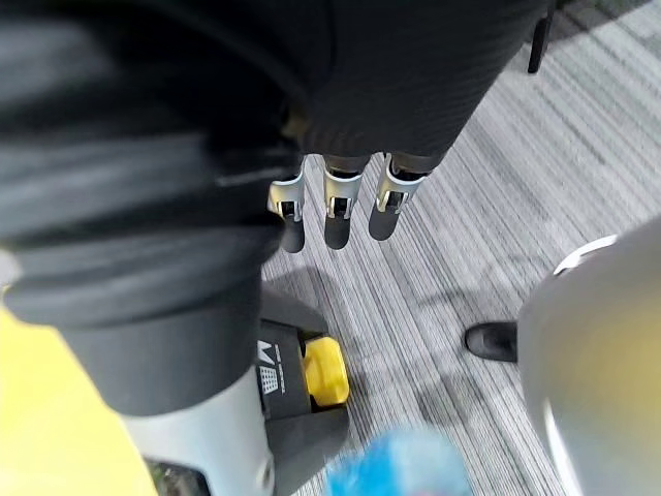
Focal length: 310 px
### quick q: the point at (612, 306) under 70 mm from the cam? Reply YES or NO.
NO

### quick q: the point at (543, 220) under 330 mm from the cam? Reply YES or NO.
NO

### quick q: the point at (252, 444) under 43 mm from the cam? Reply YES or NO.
NO

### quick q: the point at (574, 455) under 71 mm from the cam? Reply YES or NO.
NO

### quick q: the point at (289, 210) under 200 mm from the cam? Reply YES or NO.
YES

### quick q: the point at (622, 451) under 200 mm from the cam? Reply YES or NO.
YES

